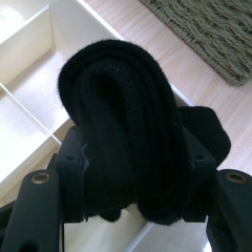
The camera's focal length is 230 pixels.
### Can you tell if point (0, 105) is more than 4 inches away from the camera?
Yep.

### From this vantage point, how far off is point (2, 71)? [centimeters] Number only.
15.4

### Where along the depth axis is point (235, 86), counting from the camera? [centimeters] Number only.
22.5

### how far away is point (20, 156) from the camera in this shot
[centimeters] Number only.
16.4

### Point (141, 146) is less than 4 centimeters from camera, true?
Nope.

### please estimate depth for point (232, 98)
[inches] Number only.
8.7

